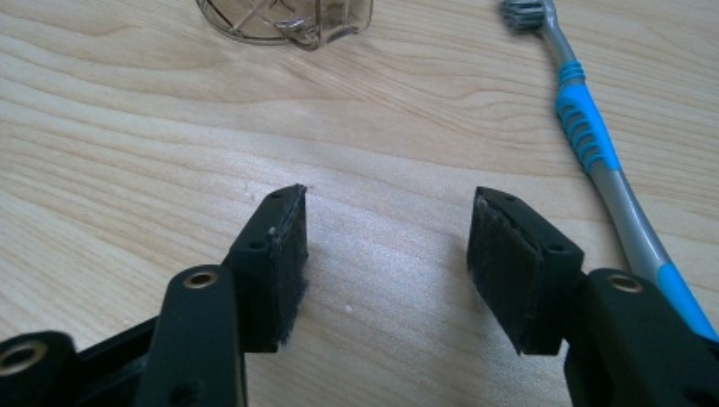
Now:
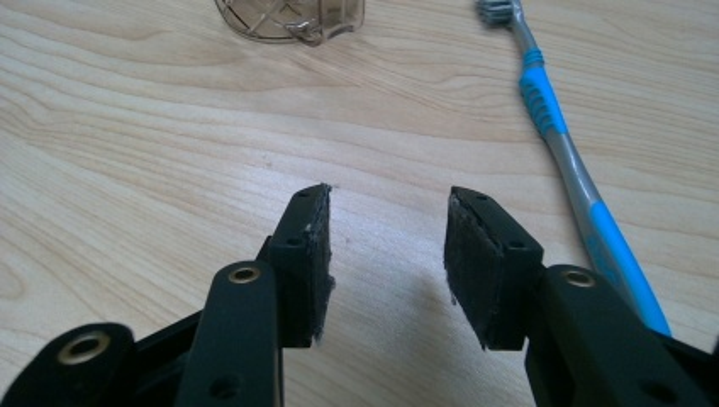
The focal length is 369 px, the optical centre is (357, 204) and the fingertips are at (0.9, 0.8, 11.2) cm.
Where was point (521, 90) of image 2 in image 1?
[557, 111]
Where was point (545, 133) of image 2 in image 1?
[590, 167]
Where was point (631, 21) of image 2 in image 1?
[679, 30]
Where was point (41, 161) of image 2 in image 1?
out of view
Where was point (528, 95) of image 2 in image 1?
[567, 119]
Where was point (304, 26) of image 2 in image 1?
[298, 25]
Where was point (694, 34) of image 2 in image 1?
out of view
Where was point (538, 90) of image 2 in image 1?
[581, 114]
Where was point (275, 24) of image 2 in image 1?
[264, 22]
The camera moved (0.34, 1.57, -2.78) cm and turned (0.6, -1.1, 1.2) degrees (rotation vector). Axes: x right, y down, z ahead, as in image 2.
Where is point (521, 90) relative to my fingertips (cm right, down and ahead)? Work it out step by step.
Same point in image 1: (557, 111)
Lens distortion: small
With the camera's turn undone = (557, 111) rotated by (-0.6, 1.1, -1.2) degrees = (564, 110)
Disparity in x = 564 - 521 = 43 px
Pixels from centre = 564 - 357 = 207 px
Depth = (focal length × move right - pixels from centre × move ahead) / disparity = (369 × 0.34 - 207 × (-2.78)) / 43 = (125.46 - (-575.46)) / 43 = 700.92 / 43 = 16.3 cm
Right of the camera = (x - centre x) × depth / focal length = (521 - 357) × 16.3 / 369 = 7.2 cm
Down from the camera = (y - centre y) × depth / focal length = (90 - 204) × 16.3 / 369 = -5.0 cm
Offset = (right, down, depth) - fingertips = (7.2, -5.0, 16.3) - (0.9, 0.8, 11.2) = (6.3, -5.8, 5.1) cm
Is that point where the fingertips would close? no
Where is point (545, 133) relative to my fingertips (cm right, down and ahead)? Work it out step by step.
Same point in image 1: (590, 167)
Lens distortion: small
With the camera's turn undone = (590, 167) rotated by (-0.6, 1.1, -1.2) degrees = (599, 165)
Disparity in x = 599 - 545 = 54 px
Pixels from centre = 599 - 357 = 242 px
Depth = (focal length × move right - pixels from centre × move ahead) / disparity = (369 × 0.34 - 242 × (-2.78)) / 54 = (125.46 - (-672.76)) / 54 = 798.22 / 54 = 14.8 cm
Right of the camera = (x - centre x) × depth / focal length = (545 - 357) × 14.8 / 369 = 7.5 cm
Down from the camera = (y - centre y) × depth / focal length = (133 - 204) × 14.8 / 369 = -2.8 cm
Offset = (right, down, depth) - fingertips = (7.5, -2.8, 14.8) - (0.9, 0.8, 11.2) = (6.6, -3.6, 3.6) cm
Is that point where the fingertips would close? no
